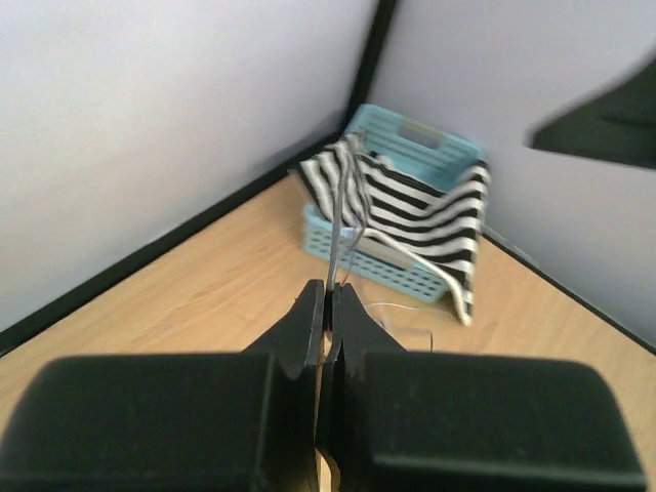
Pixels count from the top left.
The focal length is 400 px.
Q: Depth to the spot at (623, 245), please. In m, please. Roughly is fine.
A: 0.58 m.
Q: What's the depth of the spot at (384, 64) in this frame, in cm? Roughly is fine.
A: 66 cm.
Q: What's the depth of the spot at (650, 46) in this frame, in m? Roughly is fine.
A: 0.45 m.
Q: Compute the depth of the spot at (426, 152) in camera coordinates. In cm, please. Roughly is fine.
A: 68 cm.
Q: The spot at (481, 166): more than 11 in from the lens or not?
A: Yes.
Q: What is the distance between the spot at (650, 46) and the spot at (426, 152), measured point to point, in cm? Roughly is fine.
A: 31 cm.
